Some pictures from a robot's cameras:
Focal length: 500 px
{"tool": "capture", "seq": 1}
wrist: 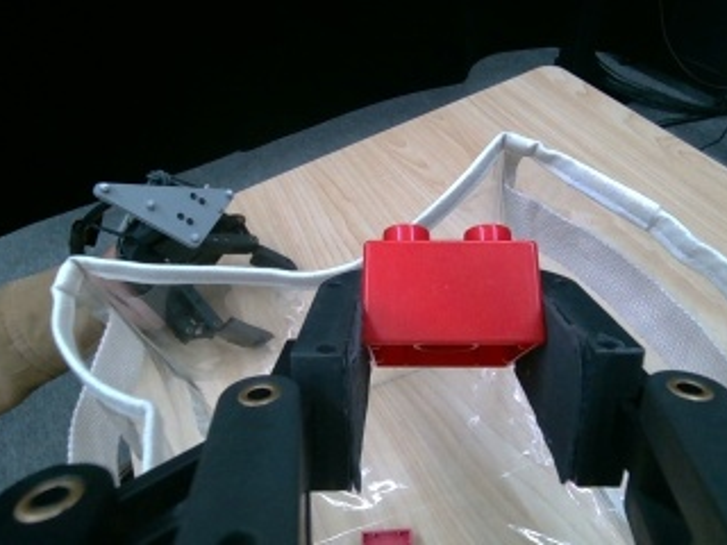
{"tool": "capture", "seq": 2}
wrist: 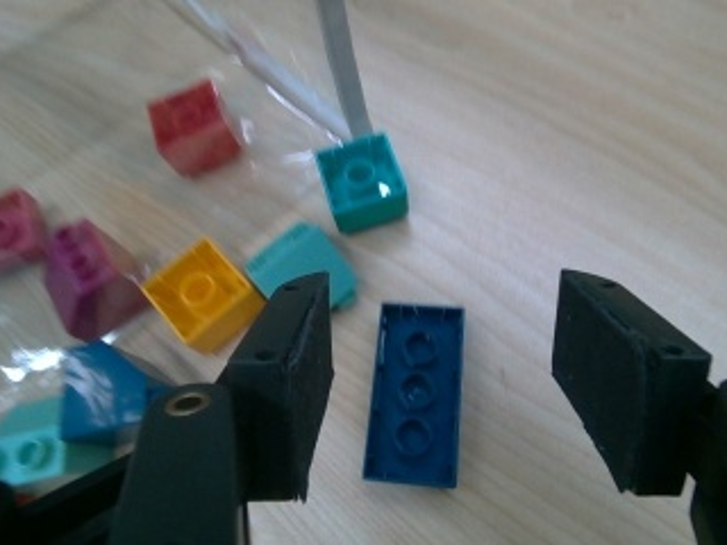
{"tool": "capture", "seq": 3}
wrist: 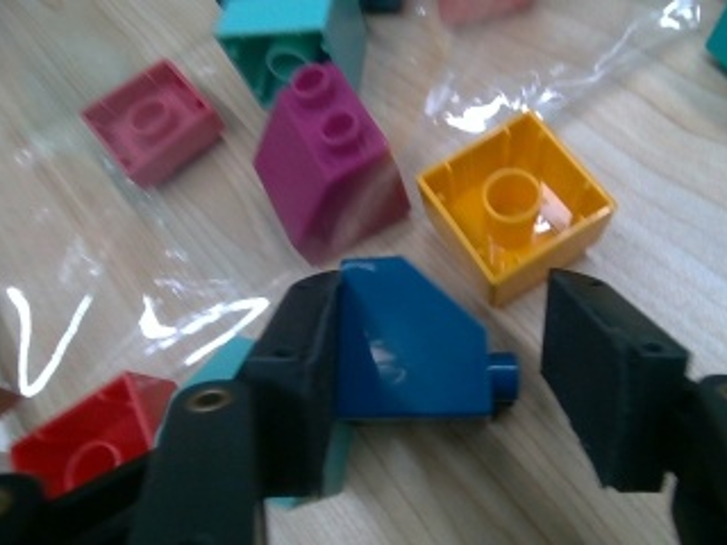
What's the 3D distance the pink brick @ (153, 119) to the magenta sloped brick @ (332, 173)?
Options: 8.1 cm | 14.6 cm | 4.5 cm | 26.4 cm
8.1 cm
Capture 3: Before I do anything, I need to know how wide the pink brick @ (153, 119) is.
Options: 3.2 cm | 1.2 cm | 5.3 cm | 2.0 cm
3.2 cm
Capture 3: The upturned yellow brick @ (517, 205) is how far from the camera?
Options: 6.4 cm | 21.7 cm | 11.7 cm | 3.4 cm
11.7 cm
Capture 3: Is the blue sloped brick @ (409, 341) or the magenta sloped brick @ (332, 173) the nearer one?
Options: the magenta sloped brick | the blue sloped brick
the blue sloped brick
